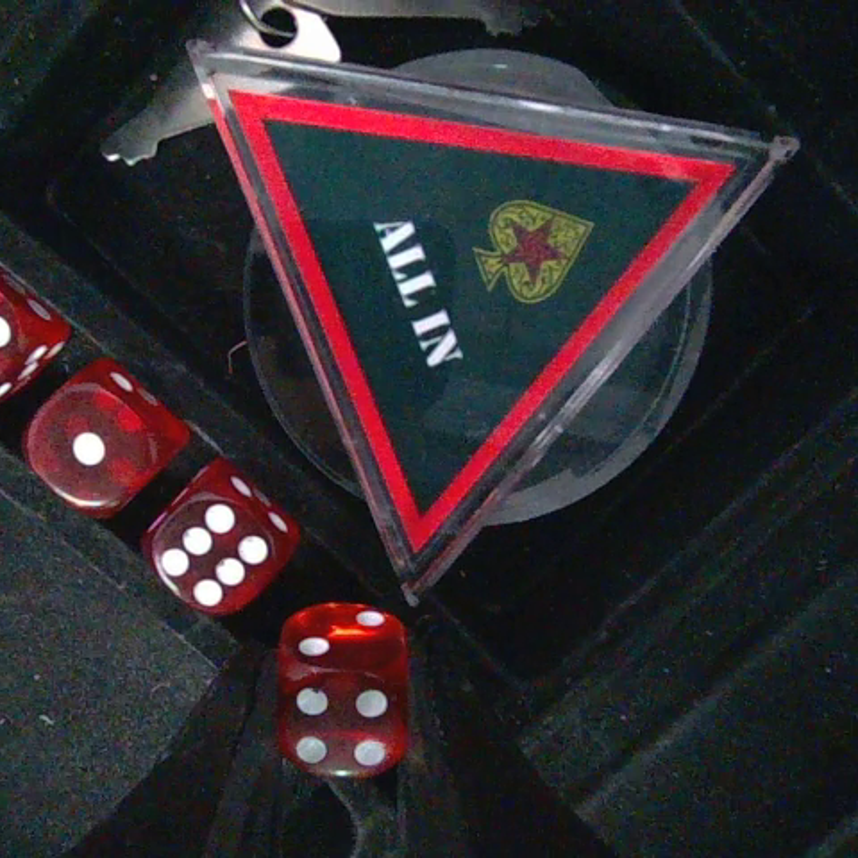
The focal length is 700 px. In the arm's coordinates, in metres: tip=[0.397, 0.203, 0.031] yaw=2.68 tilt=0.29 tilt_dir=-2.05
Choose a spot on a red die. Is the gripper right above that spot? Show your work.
Red die: at (344, 689)
Where the gripper would land: (337, 676)
Error right in the image ≈ 0.001 m
Error up in the image ≈ 0.008 m
Image right, in the arm's axes = (cos(yaw), sin(yaw)) = (cos(2.68), sin(2.68)) = (-0.895, 0.445)
Image up, in the arm's axes = (-sin(yaw), cos(yaw)) = (-0.445, -0.895)
Move = error right * image right + error up * image up = 0.001 * (-0.895, 0.445) + 0.008 * (-0.445, -0.895) = (-0.004, -0.007) m
Goal = tip + move = (0.397, 0.203) + (-0.004, -0.007) = (0.393, 0.196) m
Distance to move = sqrt((-0.004)^2 + (-0.007)^2) = 0.008 m
Lined up (within 0.02 m)? 0.008 < 0.02, so yes
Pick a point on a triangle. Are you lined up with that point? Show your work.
Triangle: at (472, 269)
Where the gripper would land: (337, 676)
Error right in the image ≈ 0.016 m
Error up in the image ≈ 0.055 m
Image right, in the arm's axes = (cos(yaw), sin(yaw)) = (cos(2.68), sin(2.68)) = (-0.895, 0.445)
Image up, in the arm's axes = (-sin(yaw), cos(yaw)) = (-0.445, -0.895)
Move = error right * image right + error up * image up = 0.016 * (-0.895, 0.445) + 0.055 * (-0.445, -0.895) = (-0.039, -0.042) m
Goal = tip + move = (0.397, 0.203) + (-0.039, -0.042) = (0.358, 0.161) m
Distance to move = sqrt((-0.039)^2 + (-0.042)^2) = 0.057 m
Lined up (within 0.02 m)? 0.057 >= 0.02, so no
